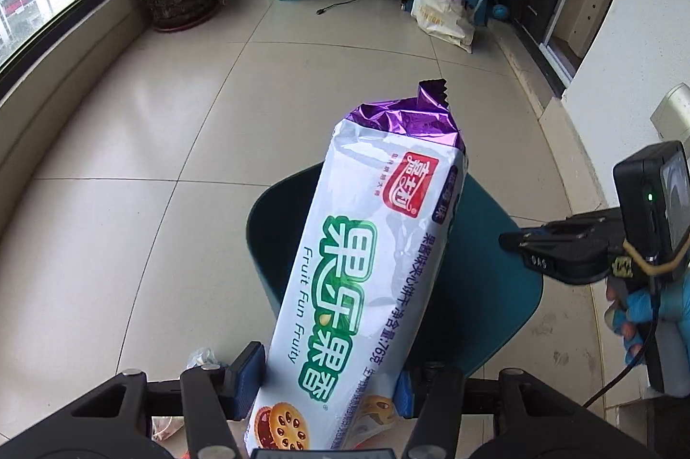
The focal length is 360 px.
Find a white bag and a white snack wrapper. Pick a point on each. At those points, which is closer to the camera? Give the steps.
White bag: pixel (442, 18), depth ≈ 93.5 cm
White snack wrapper: pixel (386, 198), depth ≈ 10.6 cm
Comparison: 10.6 < 93.5
Closer to the camera: white snack wrapper
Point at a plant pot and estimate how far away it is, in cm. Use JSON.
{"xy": [177, 0], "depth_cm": 91.2}
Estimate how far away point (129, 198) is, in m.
0.661
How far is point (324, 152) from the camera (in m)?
0.726
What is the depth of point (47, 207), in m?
0.648
